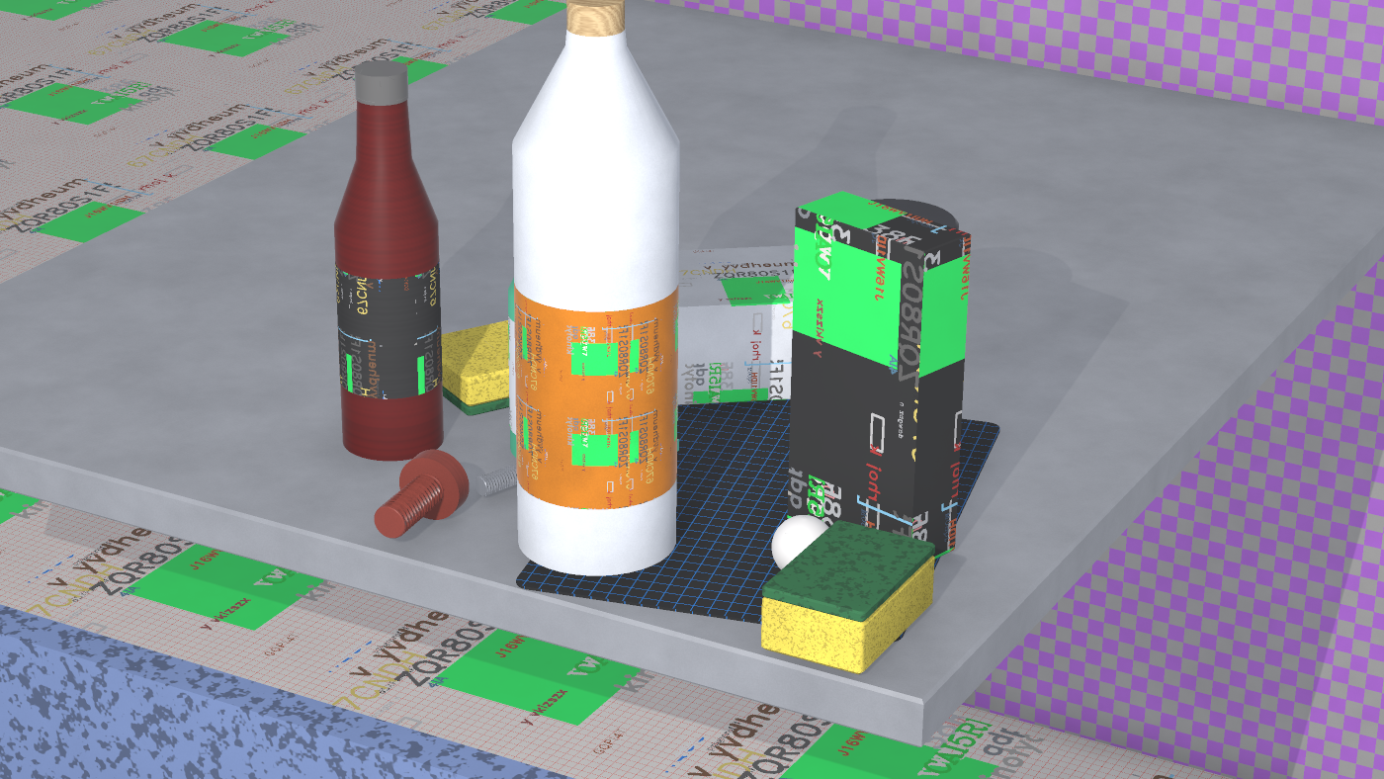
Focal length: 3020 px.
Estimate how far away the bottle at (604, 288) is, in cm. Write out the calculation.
Physical size ≈ 8.7 cm
Edges: (514, 288), (678, 288)
Apparent size = 678 − 514 = 164 px
Depth = focal length × physical size / apparent size = 3020 × 8.7 / 164 = 160.2 cm
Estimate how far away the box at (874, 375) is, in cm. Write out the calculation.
Physical size ≈ 17.8 cm
Edges: (867, 526), (884, 205)
Apparent size = √((884 − 867)² + (526 − 205)²) = 321 px
Depth = focal length × physical size / apparent size = 3020 × 17.8 / 321 = 167.5 cm
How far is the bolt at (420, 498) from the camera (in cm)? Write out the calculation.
Physical size ≈ 3.3 cm
Edges: (400, 473), (437, 519)
Apparent size = √((437 − 400)² + (519 − 473)²) = 59 px
Depth = focal length × physical size / apparent size = 3020 × 3.3 / 59 = 168.9 cm
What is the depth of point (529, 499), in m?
1.64
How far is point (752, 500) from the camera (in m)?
1.72
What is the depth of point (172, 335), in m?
1.94
